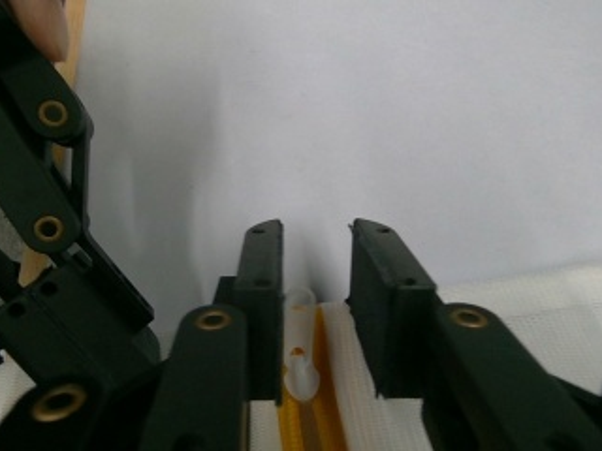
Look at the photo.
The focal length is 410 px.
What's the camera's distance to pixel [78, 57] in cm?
16.0 centimeters
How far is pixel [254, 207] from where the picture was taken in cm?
12.9 centimeters
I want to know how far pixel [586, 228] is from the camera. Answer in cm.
12.4 centimeters
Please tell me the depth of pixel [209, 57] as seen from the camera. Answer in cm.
15.8 centimeters
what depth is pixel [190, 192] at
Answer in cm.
13.2 centimeters
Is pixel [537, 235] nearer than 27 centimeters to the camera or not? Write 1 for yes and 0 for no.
1
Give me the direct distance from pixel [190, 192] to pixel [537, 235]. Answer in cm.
10.7 centimeters
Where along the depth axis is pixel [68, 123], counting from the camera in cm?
7.6 centimeters
